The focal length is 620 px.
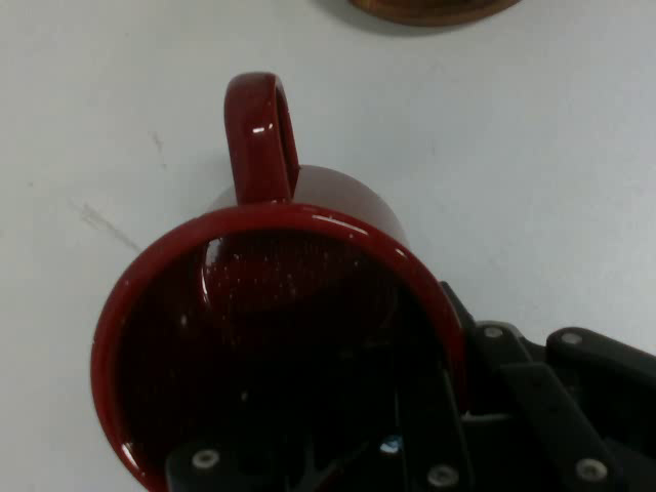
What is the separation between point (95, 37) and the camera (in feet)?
1.022

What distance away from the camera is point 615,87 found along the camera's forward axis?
25.7 centimetres

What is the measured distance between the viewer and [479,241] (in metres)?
0.265

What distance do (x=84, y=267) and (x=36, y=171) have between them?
56 mm

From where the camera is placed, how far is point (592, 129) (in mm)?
258

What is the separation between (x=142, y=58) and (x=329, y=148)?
0.105m

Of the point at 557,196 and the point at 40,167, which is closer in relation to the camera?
the point at 557,196

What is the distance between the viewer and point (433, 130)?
0.273m

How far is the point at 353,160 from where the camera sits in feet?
0.917

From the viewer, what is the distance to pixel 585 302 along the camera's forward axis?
254 mm

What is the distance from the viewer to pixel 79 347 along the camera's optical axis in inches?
11.93

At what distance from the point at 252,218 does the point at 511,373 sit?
0.063 metres

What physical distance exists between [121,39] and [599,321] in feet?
0.838

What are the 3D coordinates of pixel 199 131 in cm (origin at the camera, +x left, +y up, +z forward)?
(6.2, 5.4, 29.6)

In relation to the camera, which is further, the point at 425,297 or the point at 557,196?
the point at 557,196

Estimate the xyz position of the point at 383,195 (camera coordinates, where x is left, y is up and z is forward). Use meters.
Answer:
(-0.025, 0.022, 0.275)

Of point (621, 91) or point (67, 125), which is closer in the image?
point (621, 91)
